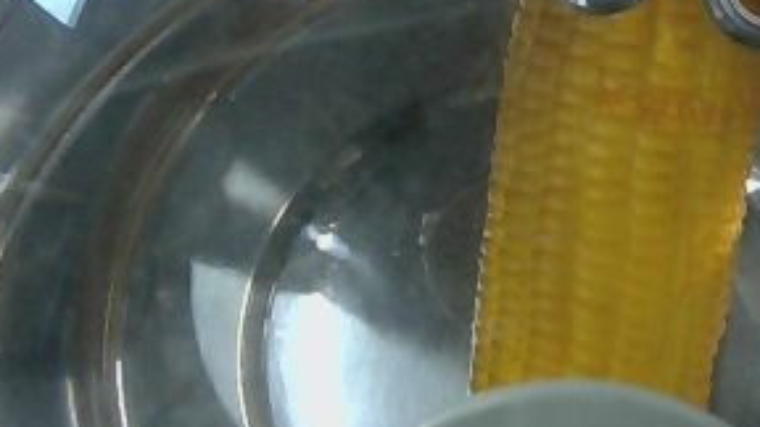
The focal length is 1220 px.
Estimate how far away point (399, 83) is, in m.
0.255
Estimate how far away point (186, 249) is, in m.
0.252
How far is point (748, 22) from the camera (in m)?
0.208
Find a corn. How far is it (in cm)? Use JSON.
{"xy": [634, 112], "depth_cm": 22.2}
